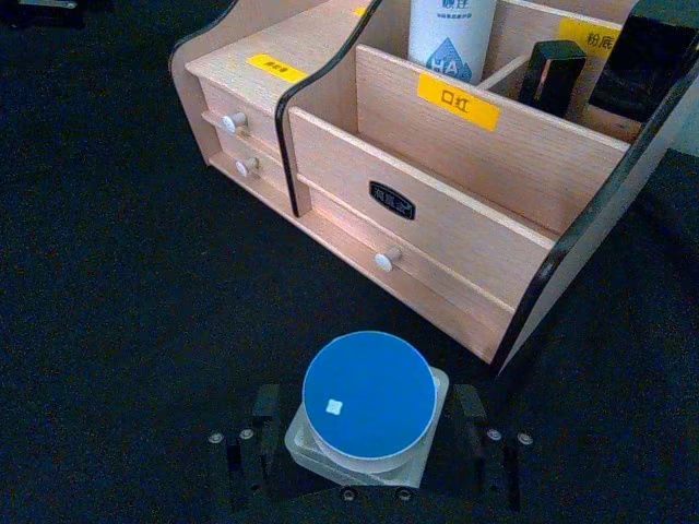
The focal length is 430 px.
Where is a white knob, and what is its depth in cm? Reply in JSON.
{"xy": [387, 259], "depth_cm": 24.9}
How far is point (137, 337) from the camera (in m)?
0.26
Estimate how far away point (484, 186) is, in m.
0.25
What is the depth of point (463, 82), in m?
0.22
